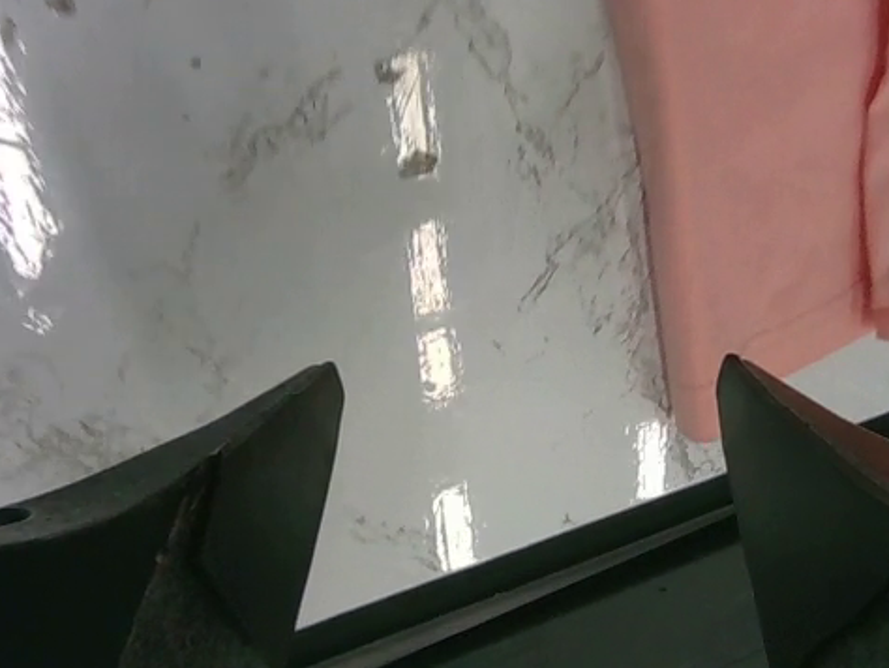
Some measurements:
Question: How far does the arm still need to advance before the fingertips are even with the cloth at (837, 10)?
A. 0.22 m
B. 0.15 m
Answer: B

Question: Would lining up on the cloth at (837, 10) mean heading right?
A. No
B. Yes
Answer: B

